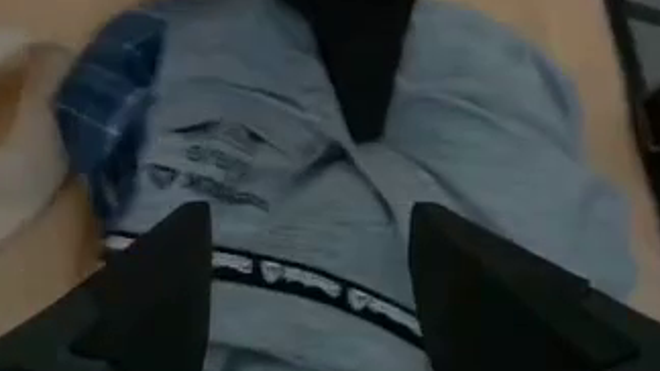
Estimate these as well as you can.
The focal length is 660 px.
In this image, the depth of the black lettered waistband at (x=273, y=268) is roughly 23 cm.
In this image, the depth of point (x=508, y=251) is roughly 9 cm.
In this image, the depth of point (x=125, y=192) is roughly 24 cm.
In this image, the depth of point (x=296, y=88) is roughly 25 cm.
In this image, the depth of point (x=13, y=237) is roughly 30 cm.
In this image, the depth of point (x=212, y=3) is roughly 25 cm.
